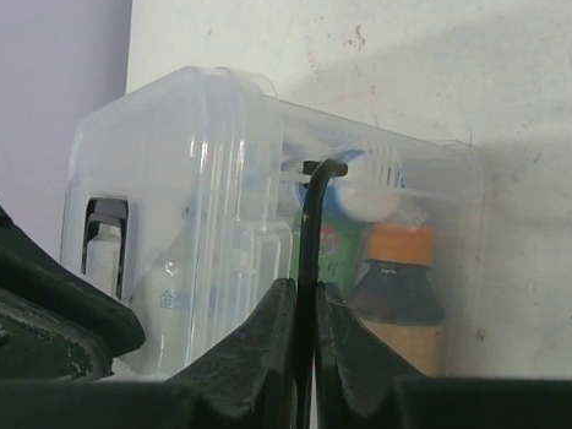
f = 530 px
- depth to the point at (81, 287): 20 centimetres
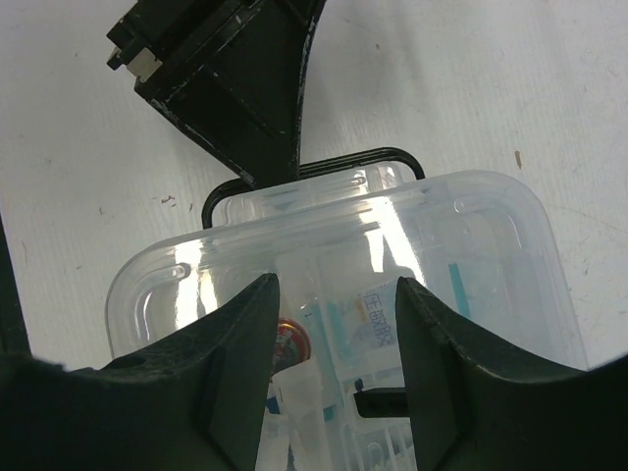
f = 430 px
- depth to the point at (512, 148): 28 centimetres
